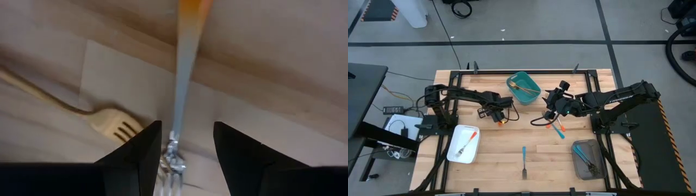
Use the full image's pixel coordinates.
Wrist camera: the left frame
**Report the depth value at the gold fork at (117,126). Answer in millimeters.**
Estimated at 113 mm.

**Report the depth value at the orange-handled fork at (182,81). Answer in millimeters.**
Estimated at 95 mm.

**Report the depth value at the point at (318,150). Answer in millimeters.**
Estimated at 121 mm.

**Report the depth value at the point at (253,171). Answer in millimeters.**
Estimated at 64 mm.

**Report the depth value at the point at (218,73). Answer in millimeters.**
Estimated at 92 mm.

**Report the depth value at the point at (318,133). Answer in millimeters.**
Estimated at 113 mm.

